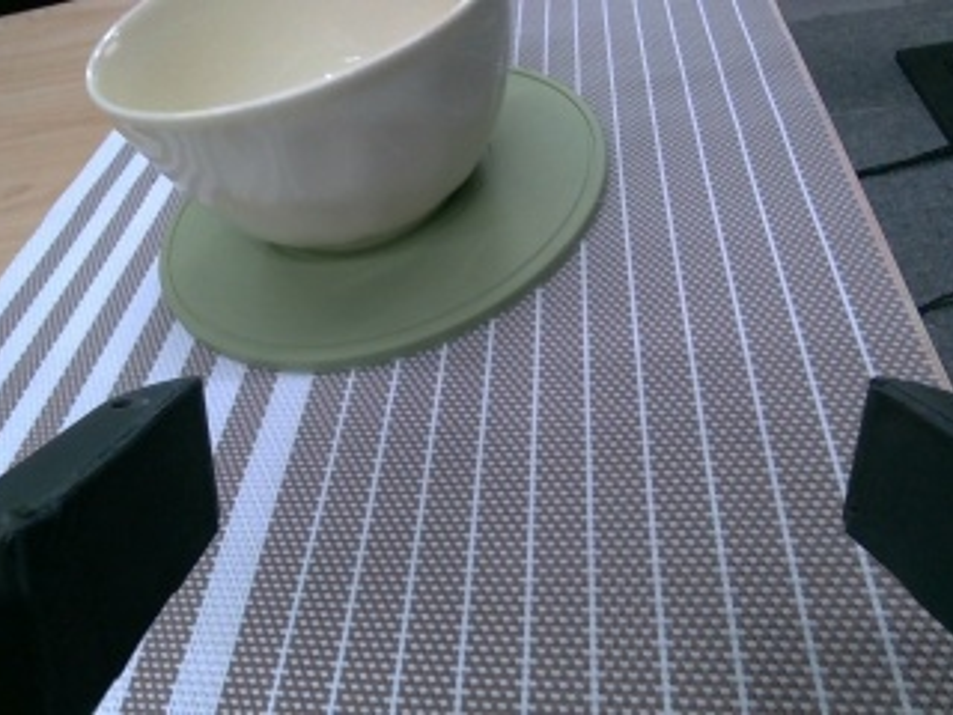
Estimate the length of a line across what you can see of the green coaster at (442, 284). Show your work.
Real size ~ 14.3 cm
Edges: (187, 325), (603, 156)
Apparent size = sqrt((603 - 187)**2 + (325 - 156)**2) = 449 px
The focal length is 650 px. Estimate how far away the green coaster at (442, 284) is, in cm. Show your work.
Depth = focal length * real size / apparent size = 650 * 14.3 / 449 = 20.7 cm
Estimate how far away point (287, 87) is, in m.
0.23
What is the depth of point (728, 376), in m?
0.15
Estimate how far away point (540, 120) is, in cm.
23.1
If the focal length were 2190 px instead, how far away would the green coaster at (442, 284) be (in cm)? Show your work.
Depth = focal length * real size / apparent size = 2190 * 14.3 / 449 = 69.7 cm
